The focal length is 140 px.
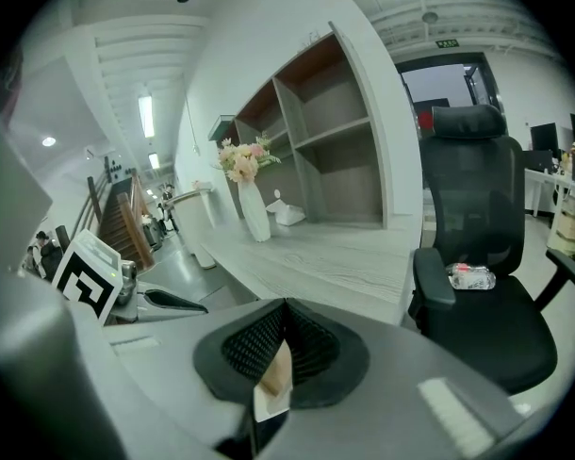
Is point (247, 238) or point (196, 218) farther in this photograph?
point (196, 218)

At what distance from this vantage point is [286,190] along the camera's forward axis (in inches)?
27.96

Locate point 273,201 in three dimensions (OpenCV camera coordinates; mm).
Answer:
(-79, -166, 810)

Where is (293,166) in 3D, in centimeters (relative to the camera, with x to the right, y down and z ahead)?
(2.8, -28.8, 61.1)

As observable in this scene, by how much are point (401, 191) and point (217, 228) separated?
96.4cm

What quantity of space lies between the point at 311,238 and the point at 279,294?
0.667 feet

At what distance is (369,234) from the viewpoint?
1.065 ft

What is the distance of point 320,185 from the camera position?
1.737 ft

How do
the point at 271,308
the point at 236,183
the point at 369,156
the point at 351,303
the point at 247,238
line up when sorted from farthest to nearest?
the point at 236,183
the point at 247,238
the point at 369,156
the point at 351,303
the point at 271,308

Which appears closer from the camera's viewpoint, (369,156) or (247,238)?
(369,156)

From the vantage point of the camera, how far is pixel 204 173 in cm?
155.3

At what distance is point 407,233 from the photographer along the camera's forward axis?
0.28 metres

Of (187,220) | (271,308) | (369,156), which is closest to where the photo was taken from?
(271,308)

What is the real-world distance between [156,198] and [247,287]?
4908 mm

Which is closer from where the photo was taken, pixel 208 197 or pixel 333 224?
pixel 333 224

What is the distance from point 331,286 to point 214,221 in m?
2.08

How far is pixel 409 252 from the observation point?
219 millimetres

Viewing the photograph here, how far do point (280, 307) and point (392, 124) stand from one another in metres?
0.50

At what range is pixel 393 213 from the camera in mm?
392

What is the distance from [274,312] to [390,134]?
498mm

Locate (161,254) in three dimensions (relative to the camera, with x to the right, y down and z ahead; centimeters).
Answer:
(-245.8, 49.3, 222.8)

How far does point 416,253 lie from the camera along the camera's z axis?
12.99 inches

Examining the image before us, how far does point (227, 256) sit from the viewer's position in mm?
408
